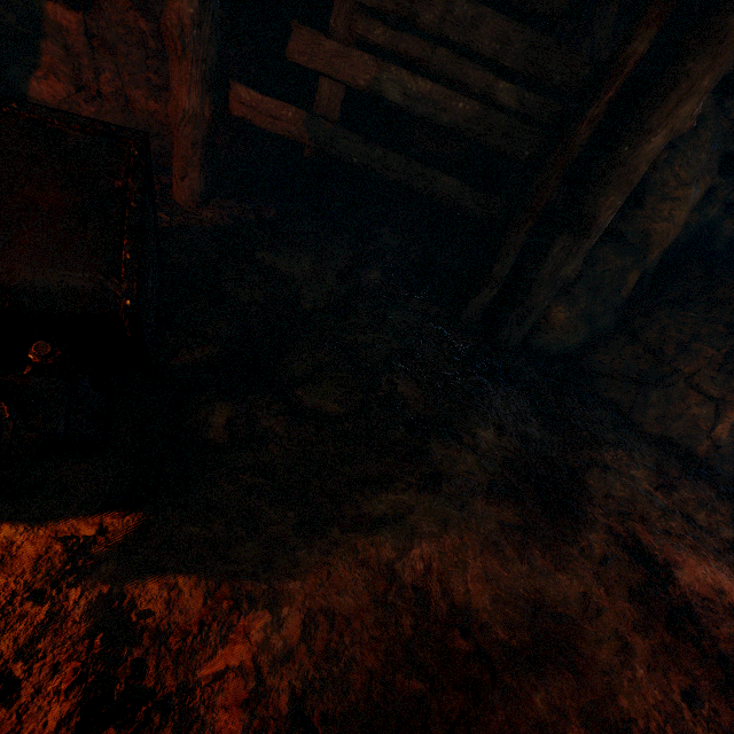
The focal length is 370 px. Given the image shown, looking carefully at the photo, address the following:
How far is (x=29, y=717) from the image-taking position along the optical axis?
1117mm

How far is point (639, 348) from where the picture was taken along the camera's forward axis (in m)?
3.83

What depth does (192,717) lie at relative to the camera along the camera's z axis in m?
1.22

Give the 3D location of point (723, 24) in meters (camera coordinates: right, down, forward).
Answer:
(2.09, -2.01, 2.16)

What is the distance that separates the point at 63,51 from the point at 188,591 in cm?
473

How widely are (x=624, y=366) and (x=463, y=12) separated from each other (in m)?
3.39

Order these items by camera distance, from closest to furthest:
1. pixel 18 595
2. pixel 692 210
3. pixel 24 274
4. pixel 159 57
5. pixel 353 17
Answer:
1. pixel 24 274
2. pixel 18 595
3. pixel 353 17
4. pixel 159 57
5. pixel 692 210

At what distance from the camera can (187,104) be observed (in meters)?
3.05

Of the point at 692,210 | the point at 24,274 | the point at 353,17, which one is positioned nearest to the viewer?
the point at 24,274

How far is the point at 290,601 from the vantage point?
1533mm

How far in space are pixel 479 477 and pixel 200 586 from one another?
1.61 m

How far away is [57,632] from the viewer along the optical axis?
4.15ft

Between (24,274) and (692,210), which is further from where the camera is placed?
(692,210)

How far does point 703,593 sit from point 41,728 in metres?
3.33

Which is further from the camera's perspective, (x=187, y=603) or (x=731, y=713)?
(x=731, y=713)

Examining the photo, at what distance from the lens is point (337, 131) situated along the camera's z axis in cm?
314

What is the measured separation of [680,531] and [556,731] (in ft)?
6.16

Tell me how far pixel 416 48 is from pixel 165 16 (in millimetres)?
1842

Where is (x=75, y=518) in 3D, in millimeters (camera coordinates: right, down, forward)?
(-1205, 627, 1515)

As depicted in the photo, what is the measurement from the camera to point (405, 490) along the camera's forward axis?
203cm

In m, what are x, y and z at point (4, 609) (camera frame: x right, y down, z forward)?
(-1.25, 0.83, 1.26)

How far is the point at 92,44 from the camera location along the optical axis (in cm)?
342

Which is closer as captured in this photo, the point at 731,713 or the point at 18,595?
the point at 18,595
